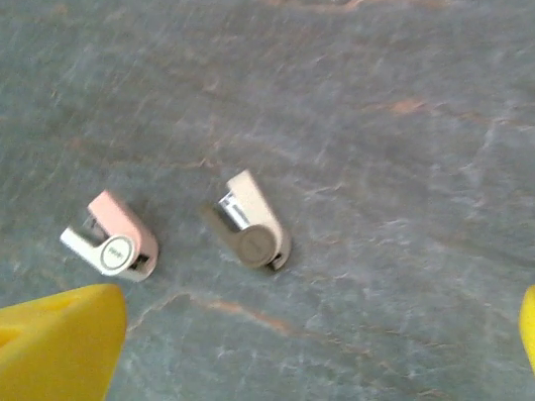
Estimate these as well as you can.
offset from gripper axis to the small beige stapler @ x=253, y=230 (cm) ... left: 4, down: 7
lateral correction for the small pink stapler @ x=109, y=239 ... left
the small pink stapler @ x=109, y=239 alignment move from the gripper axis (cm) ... left: 14, down: 9
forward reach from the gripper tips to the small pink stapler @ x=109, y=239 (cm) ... 14
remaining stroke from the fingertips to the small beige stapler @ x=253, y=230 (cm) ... 13
